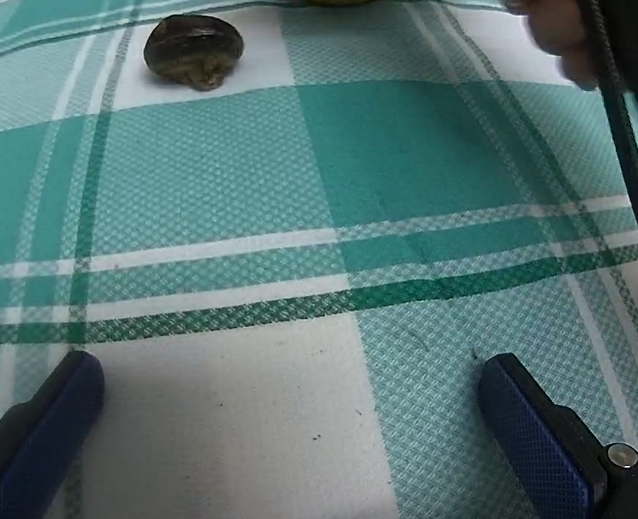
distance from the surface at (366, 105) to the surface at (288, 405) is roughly 11.7 cm
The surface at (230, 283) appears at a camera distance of 12.6 cm.
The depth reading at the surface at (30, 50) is 19.5 cm.
